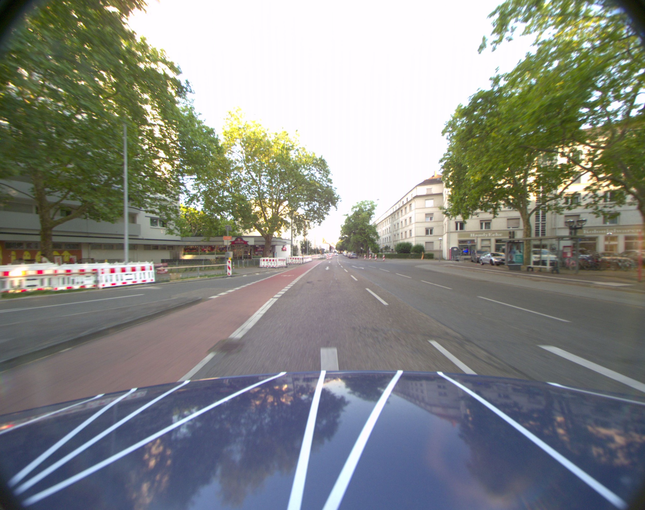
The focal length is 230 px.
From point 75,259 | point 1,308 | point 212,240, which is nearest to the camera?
point 1,308

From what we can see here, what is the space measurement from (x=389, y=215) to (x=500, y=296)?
68741mm

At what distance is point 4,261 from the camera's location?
19.5 m

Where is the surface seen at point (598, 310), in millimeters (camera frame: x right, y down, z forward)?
(8189, 1582, 6741)

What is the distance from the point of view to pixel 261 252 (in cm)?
3928

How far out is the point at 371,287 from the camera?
10.4 m

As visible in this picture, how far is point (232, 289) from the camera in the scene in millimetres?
10606

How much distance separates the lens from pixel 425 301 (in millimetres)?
7480

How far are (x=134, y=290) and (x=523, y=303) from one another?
642 inches

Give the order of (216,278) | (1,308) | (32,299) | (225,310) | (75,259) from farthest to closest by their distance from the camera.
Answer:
1. (75,259)
2. (216,278)
3. (32,299)
4. (1,308)
5. (225,310)

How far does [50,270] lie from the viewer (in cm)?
1167

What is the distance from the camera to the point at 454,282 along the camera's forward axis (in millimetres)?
12773

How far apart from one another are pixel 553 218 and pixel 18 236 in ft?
200

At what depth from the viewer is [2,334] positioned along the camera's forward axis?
173 inches

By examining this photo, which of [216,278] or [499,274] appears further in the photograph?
[499,274]

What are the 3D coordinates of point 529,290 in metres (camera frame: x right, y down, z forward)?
(9.49, 1.53, 10.47)

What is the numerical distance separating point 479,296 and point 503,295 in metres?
1.44

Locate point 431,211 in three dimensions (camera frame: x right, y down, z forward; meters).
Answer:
(22.64, -9.78, 47.71)

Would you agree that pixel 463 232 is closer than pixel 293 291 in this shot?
No

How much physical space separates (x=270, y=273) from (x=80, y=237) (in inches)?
785

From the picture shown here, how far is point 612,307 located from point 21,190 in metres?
39.1

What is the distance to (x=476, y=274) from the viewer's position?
1729 cm

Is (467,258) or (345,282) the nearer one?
(345,282)
